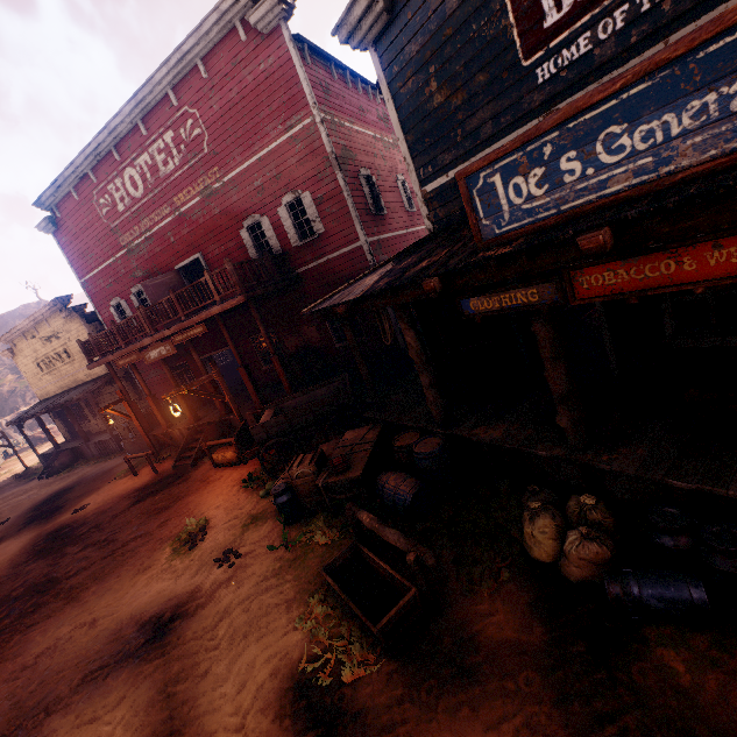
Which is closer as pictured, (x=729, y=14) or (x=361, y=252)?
(x=729, y=14)

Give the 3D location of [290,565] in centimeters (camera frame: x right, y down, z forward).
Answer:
(-135, 341, 643)

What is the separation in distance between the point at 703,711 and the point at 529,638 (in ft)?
4.51

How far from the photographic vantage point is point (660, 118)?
8.85 ft

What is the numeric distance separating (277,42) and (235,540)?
1389cm

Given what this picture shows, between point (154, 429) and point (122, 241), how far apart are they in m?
8.82

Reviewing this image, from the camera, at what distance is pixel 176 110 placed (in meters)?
13.5

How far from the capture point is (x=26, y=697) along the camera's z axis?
5855 mm

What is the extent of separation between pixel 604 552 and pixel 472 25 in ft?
22.9

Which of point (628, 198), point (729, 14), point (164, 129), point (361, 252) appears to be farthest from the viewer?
point (164, 129)

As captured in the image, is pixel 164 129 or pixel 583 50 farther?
pixel 164 129

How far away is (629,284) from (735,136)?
118cm

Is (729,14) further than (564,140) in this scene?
No

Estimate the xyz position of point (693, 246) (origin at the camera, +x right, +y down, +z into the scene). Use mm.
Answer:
(2511, -945, 2890)

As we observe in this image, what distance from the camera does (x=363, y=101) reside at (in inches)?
597

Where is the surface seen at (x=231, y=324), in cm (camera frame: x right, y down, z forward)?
(-605, -194, 1640)

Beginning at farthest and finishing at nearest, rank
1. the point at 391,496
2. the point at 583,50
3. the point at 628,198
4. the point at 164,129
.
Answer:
the point at 164,129, the point at 391,496, the point at 583,50, the point at 628,198

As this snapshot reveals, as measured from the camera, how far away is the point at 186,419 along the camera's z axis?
16880 mm

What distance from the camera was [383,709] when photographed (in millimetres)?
3800

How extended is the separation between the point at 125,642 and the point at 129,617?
2.10ft

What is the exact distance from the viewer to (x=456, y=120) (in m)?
5.99

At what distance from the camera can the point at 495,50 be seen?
5.13 m

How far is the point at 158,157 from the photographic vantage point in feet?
47.8
